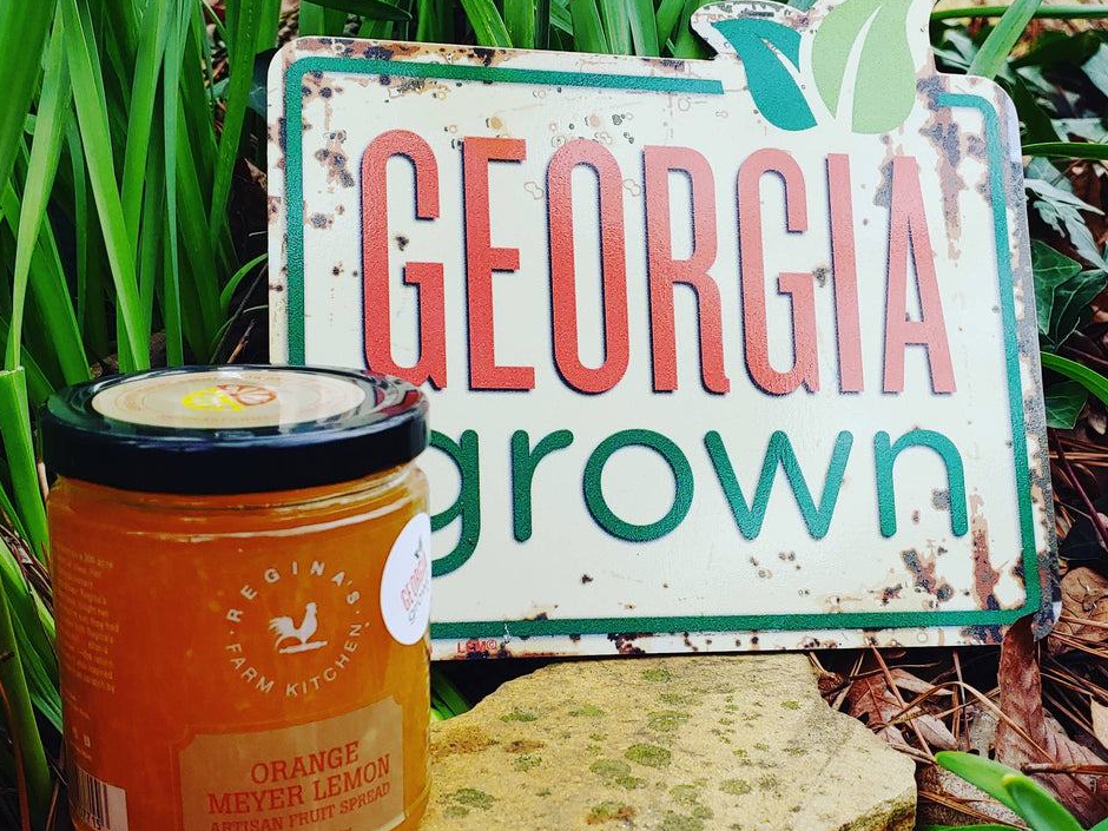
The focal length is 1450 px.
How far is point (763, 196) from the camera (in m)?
0.404
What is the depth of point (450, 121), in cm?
38.8
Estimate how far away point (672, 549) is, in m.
0.377
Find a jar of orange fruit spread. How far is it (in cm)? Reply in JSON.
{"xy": [241, 620], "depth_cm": 26.7}
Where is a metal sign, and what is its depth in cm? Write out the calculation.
Pixel: (687, 325)
Opposite edges: (275, 153), (1048, 474)
Size in pixels = √((1048 - 275)² + (474 - 153)²) = 837 px
True size ≈ 22.4 cm
Distance = focal length · true size / size in pixels = 1450 · 22.4 / 837 = 38.8 cm
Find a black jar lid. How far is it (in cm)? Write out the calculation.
Pixel: (233, 429)
Opposite edges: (41, 434), (424, 423)
Size in pixels = √((424 - 41)² + (434 - 423)²) = 383 px
True size ≈ 7.3 cm
Distance = focal length · true size / size in pixels = 1450 · 7.3 / 383 = 27.6 cm
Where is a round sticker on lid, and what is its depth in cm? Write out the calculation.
Pixel: (229, 398)
Opposite edges: (92, 401), (363, 396)
Size in pixels = √((363 - 92)² + (401 - 396)²) = 271 px
True size ≈ 5.5 cm
Distance = focal length · true size / size in pixels = 1450 · 5.5 / 271 = 29.4 cm
